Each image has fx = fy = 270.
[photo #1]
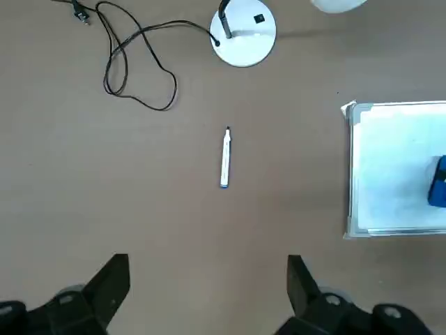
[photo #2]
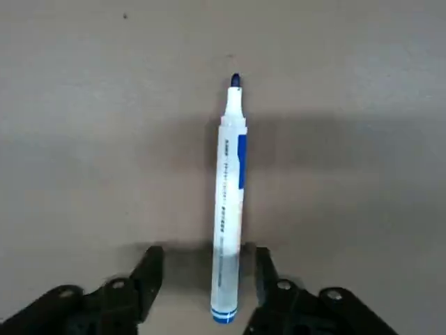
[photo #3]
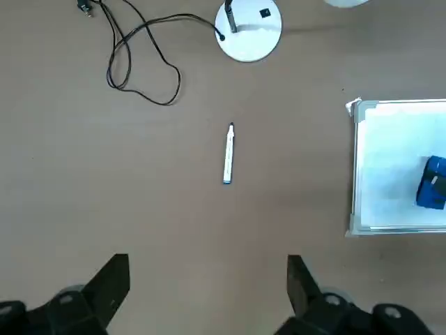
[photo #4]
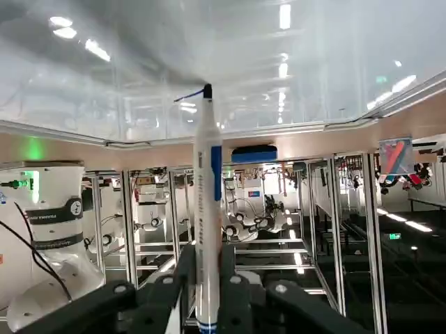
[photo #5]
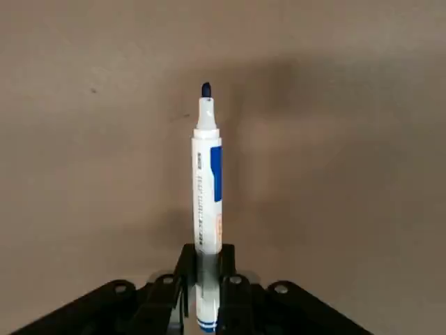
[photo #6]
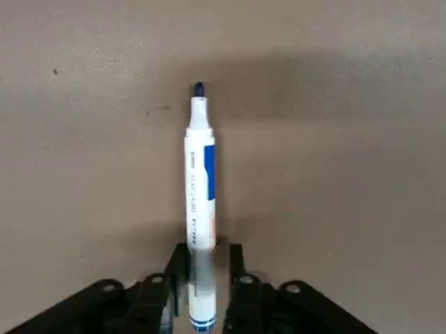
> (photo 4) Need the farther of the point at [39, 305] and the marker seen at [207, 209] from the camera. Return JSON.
{"answer": "point at [39, 305]"}
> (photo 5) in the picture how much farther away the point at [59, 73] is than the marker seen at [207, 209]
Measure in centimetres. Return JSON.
{"answer_cm": 2.2}
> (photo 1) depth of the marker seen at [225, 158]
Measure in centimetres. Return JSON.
{"answer_cm": 60.5}
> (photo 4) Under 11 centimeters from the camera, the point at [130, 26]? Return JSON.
{"answer": true}
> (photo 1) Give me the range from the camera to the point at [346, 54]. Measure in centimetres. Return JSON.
{"answer_cm": 57.4}
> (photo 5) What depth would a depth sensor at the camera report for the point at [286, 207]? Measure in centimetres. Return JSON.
{"answer_cm": 17.7}
